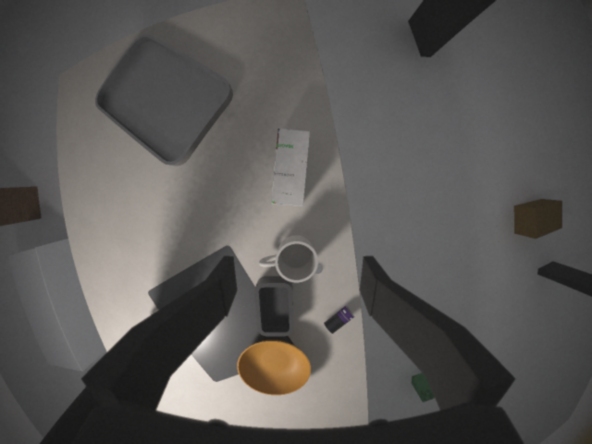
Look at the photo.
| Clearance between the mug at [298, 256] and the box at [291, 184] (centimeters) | 6 |
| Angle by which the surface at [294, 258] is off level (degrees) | 0 |
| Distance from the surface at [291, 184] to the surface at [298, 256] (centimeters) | 16 |
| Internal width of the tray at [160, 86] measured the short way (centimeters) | 20 |
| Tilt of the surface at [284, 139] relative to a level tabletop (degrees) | 0 |
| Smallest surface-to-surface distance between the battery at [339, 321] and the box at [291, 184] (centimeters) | 24 |
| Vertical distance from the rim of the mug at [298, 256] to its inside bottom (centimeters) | 7 |
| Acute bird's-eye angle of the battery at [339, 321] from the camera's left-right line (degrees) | 42 |
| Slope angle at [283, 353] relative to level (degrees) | 2 |
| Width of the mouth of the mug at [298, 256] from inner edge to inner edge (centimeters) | 7 |
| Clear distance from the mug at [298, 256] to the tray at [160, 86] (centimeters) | 25 |
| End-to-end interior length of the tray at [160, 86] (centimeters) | 31 |
